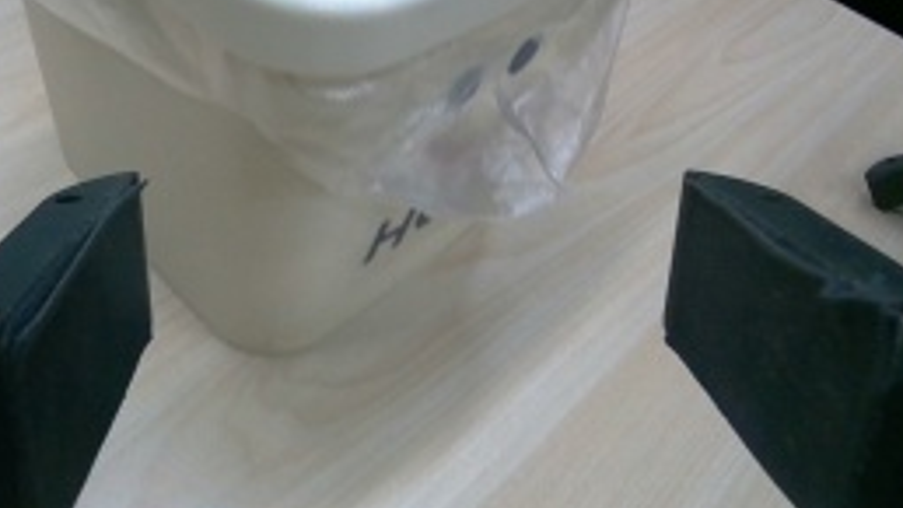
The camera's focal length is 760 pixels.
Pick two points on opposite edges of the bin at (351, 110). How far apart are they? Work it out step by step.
Actual size ≈ 18.4 cm
Edge pixels: (36, 50), (614, 50)
Apparent size = 614 − 36 = 578 px
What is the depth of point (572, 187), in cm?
33.0
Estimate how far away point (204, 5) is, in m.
0.147
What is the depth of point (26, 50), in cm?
33.5
